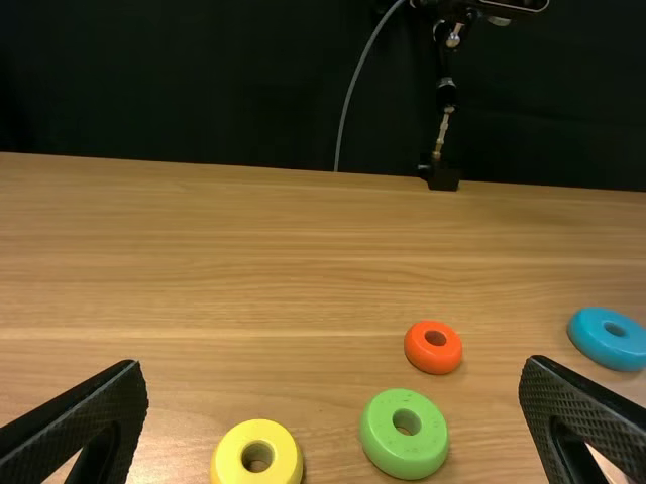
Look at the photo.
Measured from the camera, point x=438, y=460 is 217 millimetres away.
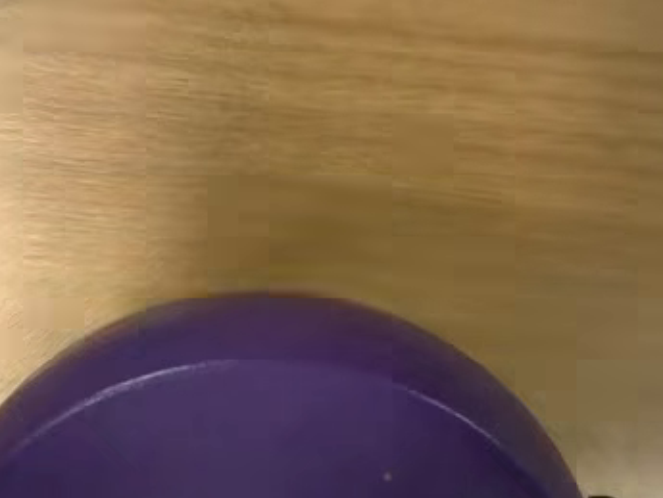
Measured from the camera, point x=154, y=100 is 117 millimetres away.
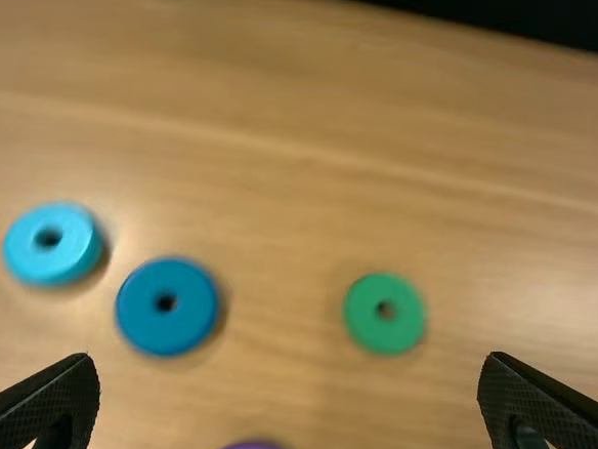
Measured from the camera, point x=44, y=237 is 270 millimetres away.
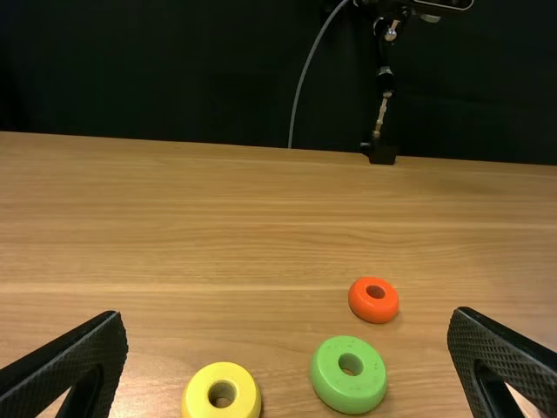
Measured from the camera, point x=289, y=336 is 269 millimetres away.
